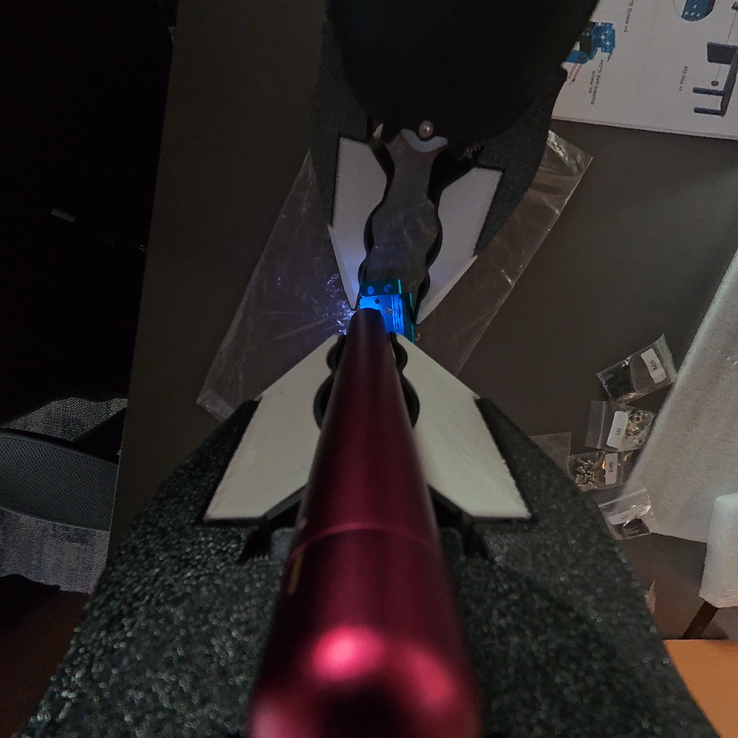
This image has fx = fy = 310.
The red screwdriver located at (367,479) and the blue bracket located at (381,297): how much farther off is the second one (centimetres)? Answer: approx. 14.8 cm
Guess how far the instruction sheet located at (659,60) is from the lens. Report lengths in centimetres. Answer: approx. 20.7 cm
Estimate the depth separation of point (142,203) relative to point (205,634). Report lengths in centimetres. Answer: approx. 21.8 cm
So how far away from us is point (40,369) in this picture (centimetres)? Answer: approx. 24.5 cm
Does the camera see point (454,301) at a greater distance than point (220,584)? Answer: yes
